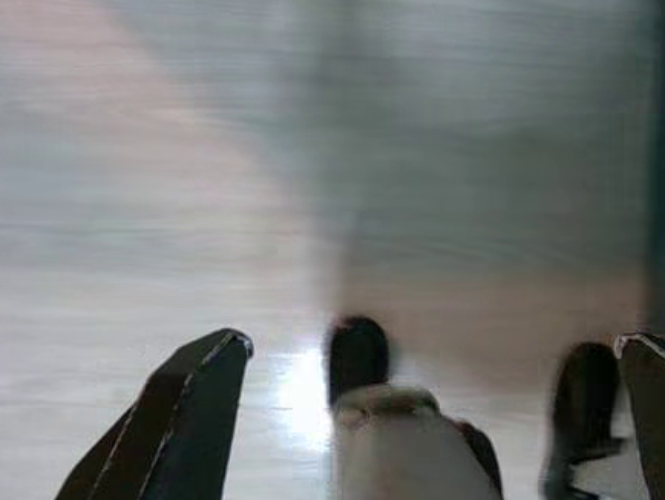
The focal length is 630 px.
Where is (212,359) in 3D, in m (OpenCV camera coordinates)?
(-0.018, 0.016, 0.095)

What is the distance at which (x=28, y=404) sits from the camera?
2.247ft

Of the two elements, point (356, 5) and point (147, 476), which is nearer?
point (147, 476)

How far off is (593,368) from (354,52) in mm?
405

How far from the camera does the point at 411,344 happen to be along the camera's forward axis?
650 millimetres

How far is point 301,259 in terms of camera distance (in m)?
0.657

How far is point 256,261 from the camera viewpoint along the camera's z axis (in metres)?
0.661

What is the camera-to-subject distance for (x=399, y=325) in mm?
651

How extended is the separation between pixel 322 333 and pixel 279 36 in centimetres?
30.6

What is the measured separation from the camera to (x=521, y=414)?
2.103ft

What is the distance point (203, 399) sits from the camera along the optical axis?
0.089m

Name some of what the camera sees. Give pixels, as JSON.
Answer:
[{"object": "pale floor", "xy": [131, 148]}]

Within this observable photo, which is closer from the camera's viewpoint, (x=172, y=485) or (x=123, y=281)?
(x=172, y=485)

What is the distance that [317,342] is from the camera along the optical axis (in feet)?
2.158

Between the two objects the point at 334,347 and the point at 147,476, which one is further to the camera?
the point at 334,347

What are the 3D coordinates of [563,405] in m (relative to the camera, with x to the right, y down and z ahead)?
(0.240, 0.162, 0.625)

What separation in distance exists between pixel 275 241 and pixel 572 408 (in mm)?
351

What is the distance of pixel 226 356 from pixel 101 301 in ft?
2.029
